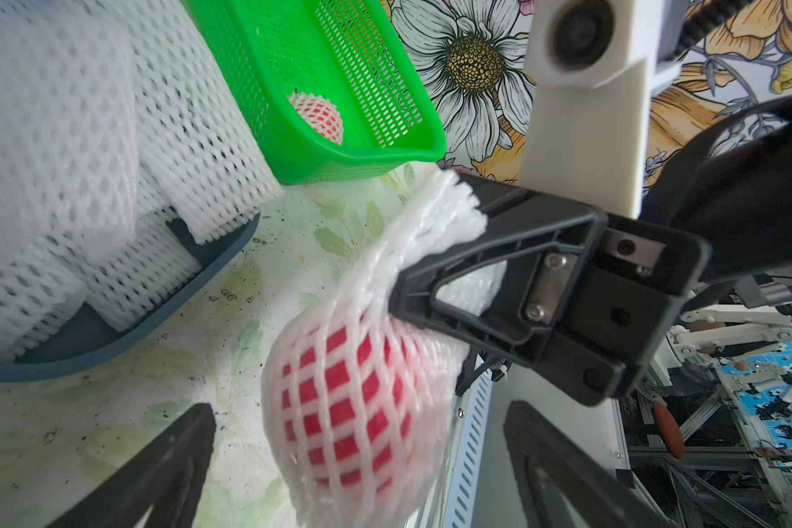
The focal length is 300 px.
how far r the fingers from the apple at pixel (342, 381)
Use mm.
18 mm
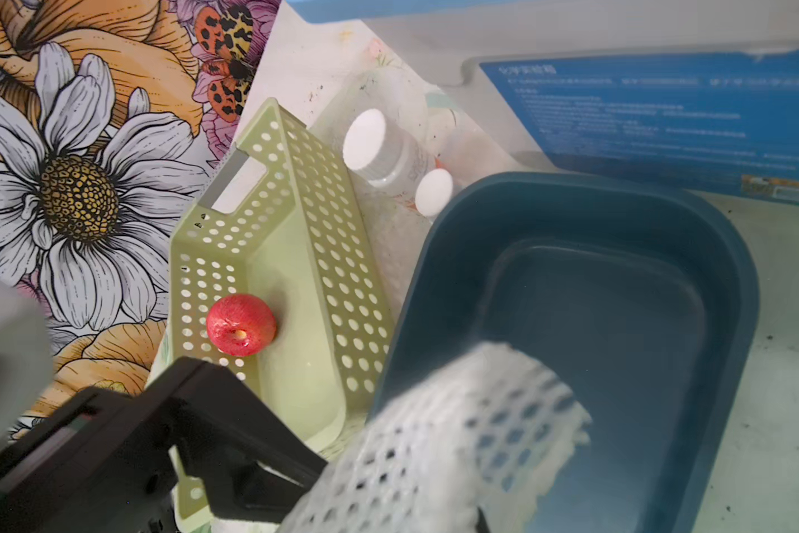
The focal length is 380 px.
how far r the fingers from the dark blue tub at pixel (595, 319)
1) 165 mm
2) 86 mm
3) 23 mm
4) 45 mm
1)
